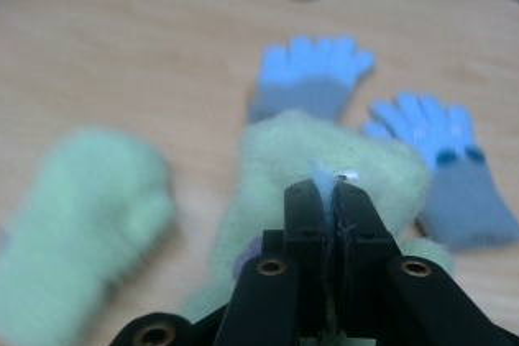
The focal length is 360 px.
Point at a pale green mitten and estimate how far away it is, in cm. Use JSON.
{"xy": [94, 217], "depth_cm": 16.7}
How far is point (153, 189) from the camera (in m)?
0.19
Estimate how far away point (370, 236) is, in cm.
8.0
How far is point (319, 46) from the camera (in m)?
0.30
